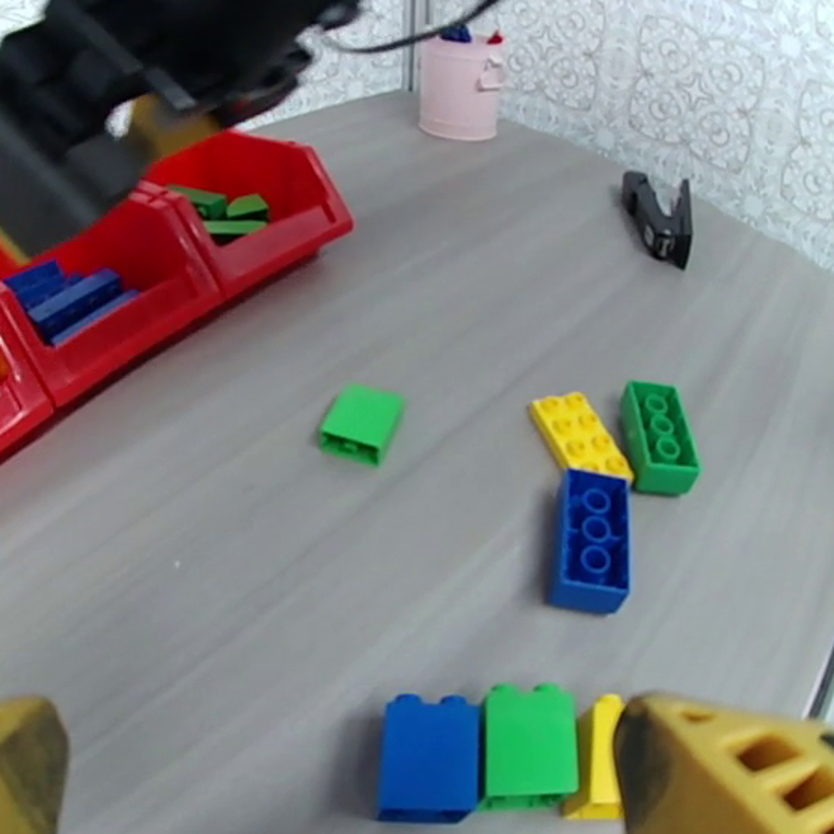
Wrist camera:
Q1. Would the blue lego at pixel <433, 739> need a longer hook than the blue brick at pixel <68, 332> to pull it in to the camera?
A1. no

Q2. If this photo were flipped top-to-bottom, would the blue lego at pixel <433, 739> appear to the right or left of the blue brick at pixel <68, 332>?
A2. right

Q3. With the camera turned upside down around its lens axis, which side of the yellow brick at pixel <567, 421> would the blue lego at pixel <433, 739> be on, left or right?
A3. right

Q4. Suppose the yellow brick at pixel <567, 421> was the goal and the gripper had been traveling to the left as the camera sees it. Has it stopped short or overshot?
A4. overshot

Q5. With only the camera's flash lighting them and equally reflective surfaces, which should I tell someone will look brighter, the blue lego at pixel <433, 739> or the yellow brick at pixel <567, 421>?
A5. the blue lego

Q6. Picture a shutter sliding down over the image from the top. Which gets covered first: the yellow brick at pixel <567, 421> or the blue lego at pixel <433, 739>?
A6. the yellow brick

